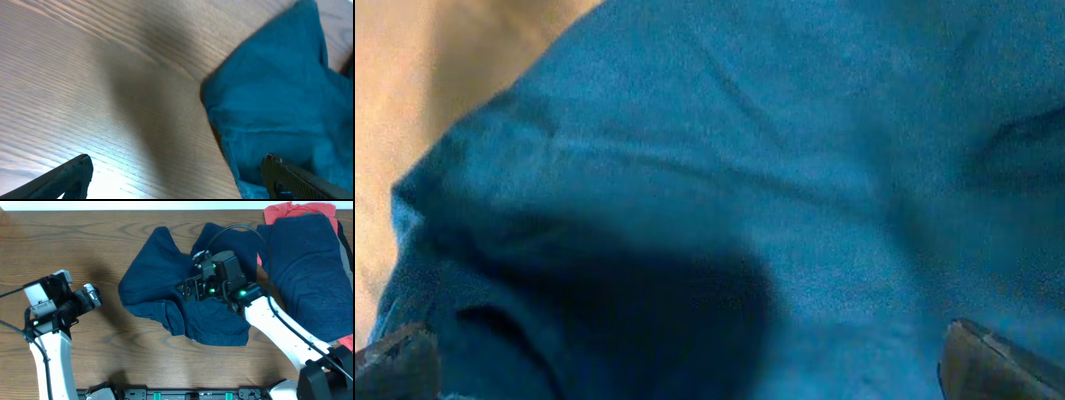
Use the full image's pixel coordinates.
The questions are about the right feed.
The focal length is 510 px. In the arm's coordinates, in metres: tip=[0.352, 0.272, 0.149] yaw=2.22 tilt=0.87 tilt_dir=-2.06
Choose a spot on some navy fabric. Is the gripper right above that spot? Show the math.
Navy fabric: at (785, 165)
Going straight down, the gripper lands at: (837, 361)
Gap right in the image ~ -0.016 m
Gap up in the image ~ 0.093 m
Image right, in the arm's axes = (cos(yaw), sin(yaw)) = (cos(2.22), sin(2.22)) = (-0.605, 0.797)
Image up, in the arm's axes = (-sin(yaw), cos(yaw)) = (-0.797, -0.605)
Move = gap right * image right + gap up * image up = -0.016 * (-0.605, 0.797) + 0.093 * (-0.797, -0.605) = (-0.064, -0.069) m
Target = tip + move = (0.352, 0.272) + (-0.064, -0.069) = (0.288, 0.203) m
Distance to move = sqrt((-0.064)**2 + (-0.069)**2) = 0.094 m
Lined up (within 0.02 m)? 0.094 >= 0.02, so no
